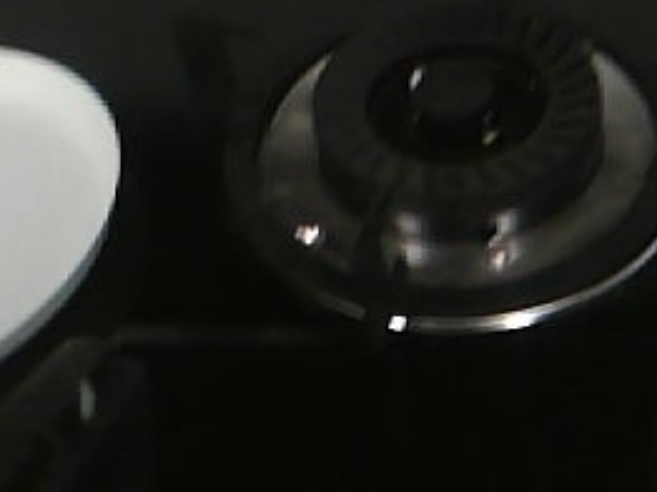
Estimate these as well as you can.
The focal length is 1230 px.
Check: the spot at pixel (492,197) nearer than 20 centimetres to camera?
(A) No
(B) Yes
A
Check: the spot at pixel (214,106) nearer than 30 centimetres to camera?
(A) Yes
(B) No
B
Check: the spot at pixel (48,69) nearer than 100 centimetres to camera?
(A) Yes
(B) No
A
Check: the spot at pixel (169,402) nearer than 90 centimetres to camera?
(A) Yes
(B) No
A
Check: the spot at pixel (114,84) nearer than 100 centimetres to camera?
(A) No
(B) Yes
B
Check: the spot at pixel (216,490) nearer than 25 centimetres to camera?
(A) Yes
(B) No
B
